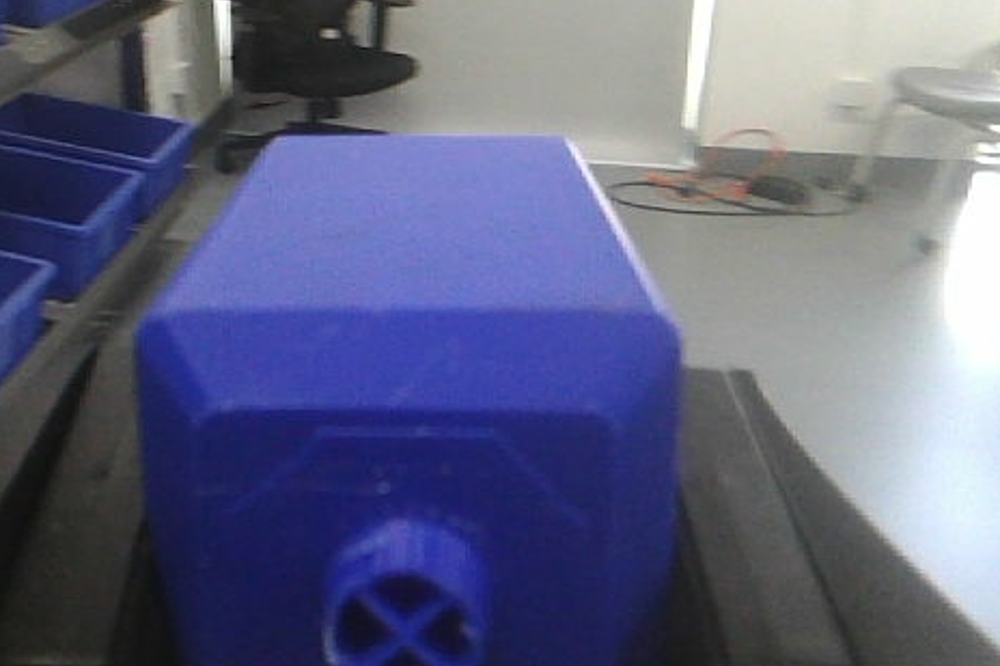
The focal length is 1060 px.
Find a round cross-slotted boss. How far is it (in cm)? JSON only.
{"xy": [404, 628], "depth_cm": 8.0}
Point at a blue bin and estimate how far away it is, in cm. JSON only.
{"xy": [410, 367], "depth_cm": 8.2}
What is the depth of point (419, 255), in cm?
9.6
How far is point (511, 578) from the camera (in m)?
0.083
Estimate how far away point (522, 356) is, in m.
0.082
